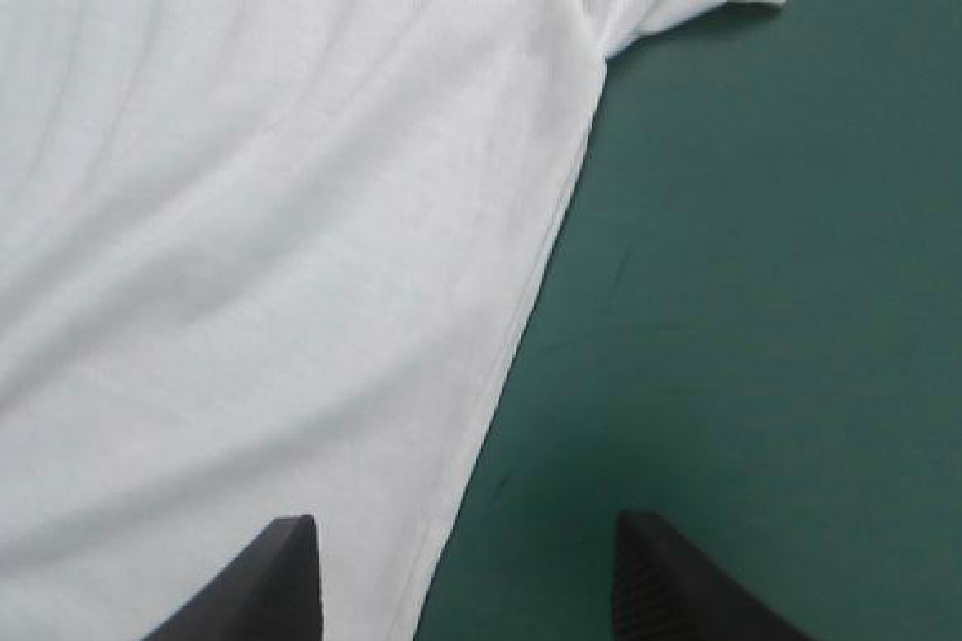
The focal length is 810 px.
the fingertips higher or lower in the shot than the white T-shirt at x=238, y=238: Lower.
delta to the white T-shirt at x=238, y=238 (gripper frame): 8.0 cm to the left, 0.7 cm up and 19.8 cm forward.
